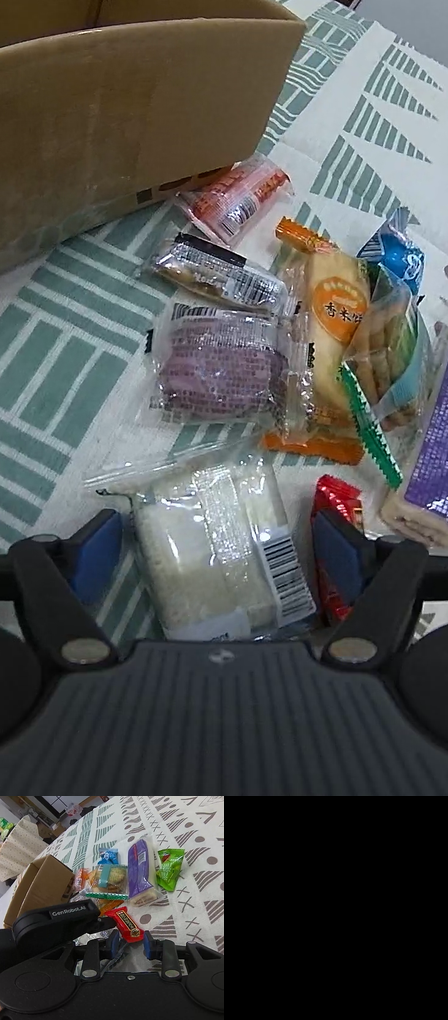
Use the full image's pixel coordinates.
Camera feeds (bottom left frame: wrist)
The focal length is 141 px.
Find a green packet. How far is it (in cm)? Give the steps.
Location: (168, 869)
Edge pixels: (158, 868), (180, 870)
Size in pixels = √((180 − 158)² + (870 − 868)²) = 22 px
True size ≈ 3.0 cm
Distance = focal length × true size ÷ size in pixels = 141 × 3.0 ÷ 22 = 19.2 cm
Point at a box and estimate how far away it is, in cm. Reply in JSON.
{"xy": [38, 888], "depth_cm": 22.5}
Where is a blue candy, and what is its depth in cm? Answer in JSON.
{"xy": [108, 856], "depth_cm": 25.3}
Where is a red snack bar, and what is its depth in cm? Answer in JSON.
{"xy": [127, 924], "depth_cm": 17.0}
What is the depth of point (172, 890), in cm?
18.7
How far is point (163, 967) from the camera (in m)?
0.062
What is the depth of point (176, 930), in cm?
16.3
